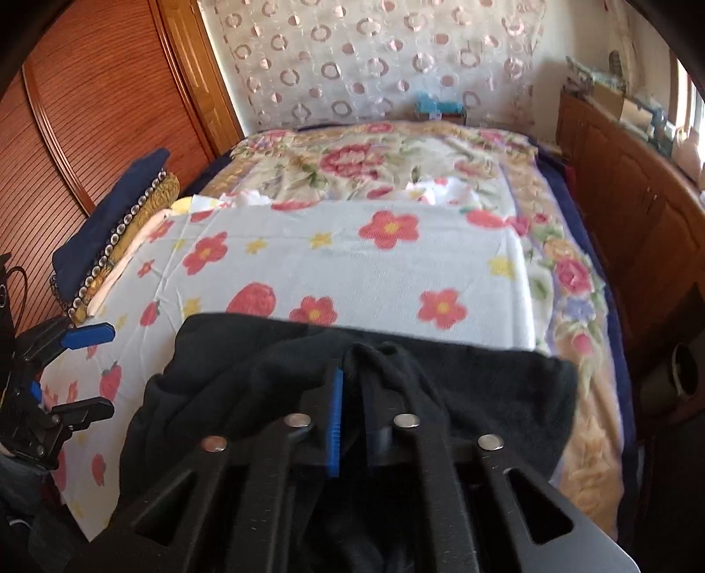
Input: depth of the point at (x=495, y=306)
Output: Roughly 16.3 centimeters.
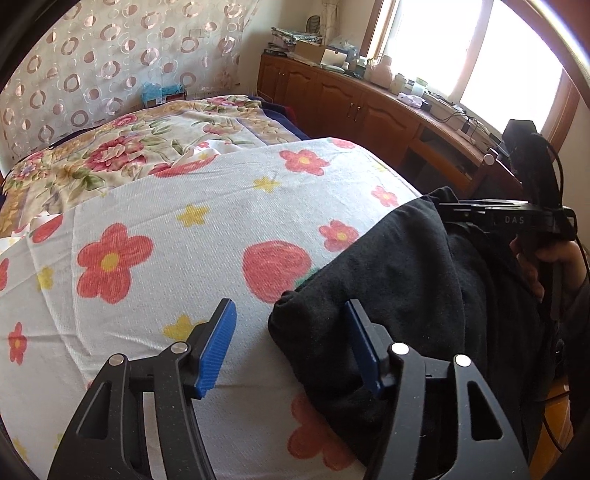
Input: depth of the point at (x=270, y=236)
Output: Roughly 16.6 centimeters.
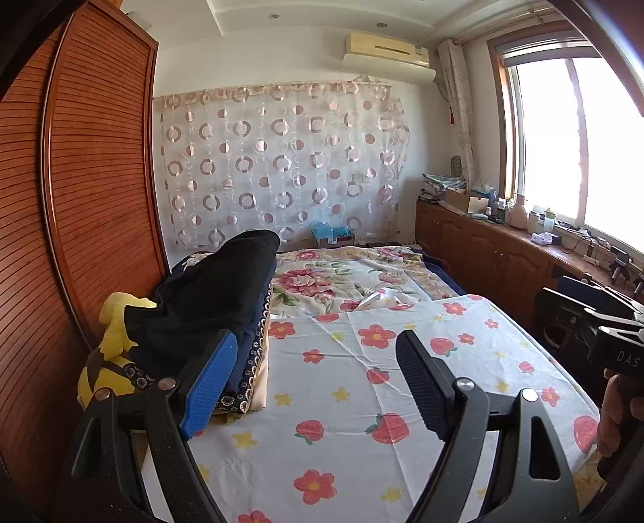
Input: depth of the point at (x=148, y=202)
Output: Roughly 101.9 centimeters.
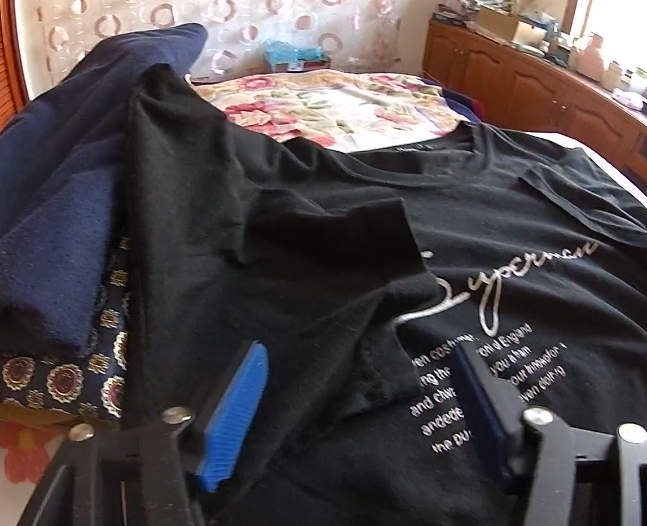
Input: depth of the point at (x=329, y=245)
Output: Roughly 19.4 centimeters.
